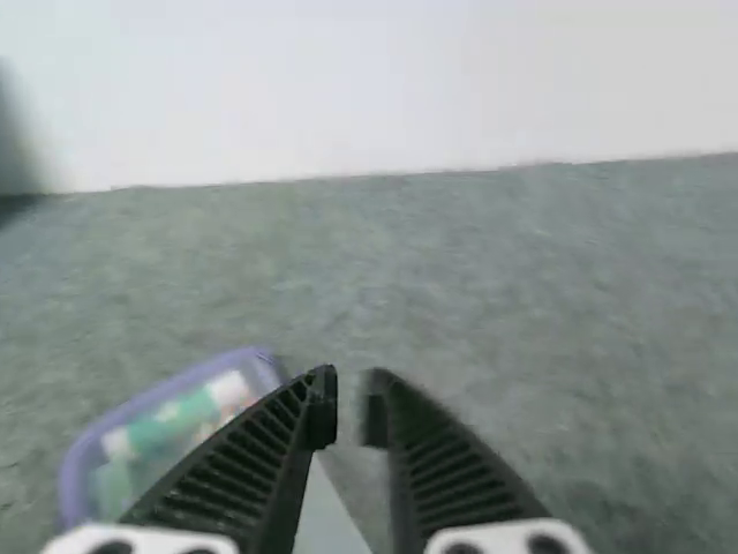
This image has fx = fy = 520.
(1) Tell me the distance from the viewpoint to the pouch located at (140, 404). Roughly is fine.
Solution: Approximately 33 centimeters.
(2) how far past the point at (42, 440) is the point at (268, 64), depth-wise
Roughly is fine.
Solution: Estimated 14 centimeters.
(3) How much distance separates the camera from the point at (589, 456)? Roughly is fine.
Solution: It's about 27 centimeters away.
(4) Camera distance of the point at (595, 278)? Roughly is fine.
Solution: Maybe 37 centimeters.
